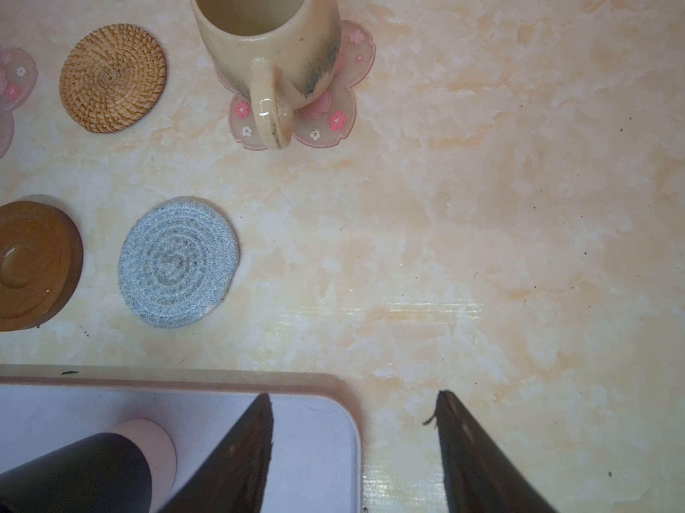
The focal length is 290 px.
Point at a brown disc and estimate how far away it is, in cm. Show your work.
Pixel: (22, 253)
Endpoints: (19, 201), (19, 329)
Size in pixels = 329 - 201 = 128 px
True size ≈ 10.8 cm
Distance from the camera = focal length × true size / size in pixels = 290 × 10.8 / 128 = 24.5 cm
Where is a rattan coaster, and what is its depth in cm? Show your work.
Pixel: (114, 73)
Endpoints: (79, 123), (146, 32)
Size in pixels = √((146 - 79)² + (123 - 32)²) = 113 px
True size ≈ 10.7 cm
Distance from the camera = focal length × true size / size in pixels = 290 × 10.7 / 113 = 27.5 cm
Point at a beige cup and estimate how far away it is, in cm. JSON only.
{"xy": [271, 40], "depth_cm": 18.1}
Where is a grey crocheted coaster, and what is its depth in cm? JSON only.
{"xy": [179, 251], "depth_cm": 25.3}
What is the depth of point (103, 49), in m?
0.288
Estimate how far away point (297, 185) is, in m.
0.260
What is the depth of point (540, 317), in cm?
23.1
